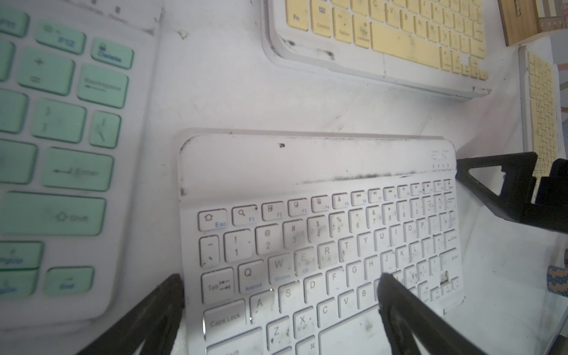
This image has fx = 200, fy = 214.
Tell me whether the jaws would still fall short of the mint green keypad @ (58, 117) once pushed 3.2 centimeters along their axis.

Nope

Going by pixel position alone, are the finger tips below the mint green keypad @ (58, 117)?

Yep

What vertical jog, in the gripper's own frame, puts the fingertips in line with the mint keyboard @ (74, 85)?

Up by 0.081 meters

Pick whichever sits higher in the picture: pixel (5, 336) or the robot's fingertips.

The robot's fingertips

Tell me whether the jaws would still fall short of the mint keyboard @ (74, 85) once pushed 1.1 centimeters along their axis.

Yep

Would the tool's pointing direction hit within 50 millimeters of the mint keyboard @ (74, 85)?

Nope

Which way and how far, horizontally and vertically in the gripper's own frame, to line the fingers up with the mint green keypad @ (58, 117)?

Left by 0.088 meters, up by 0.071 meters

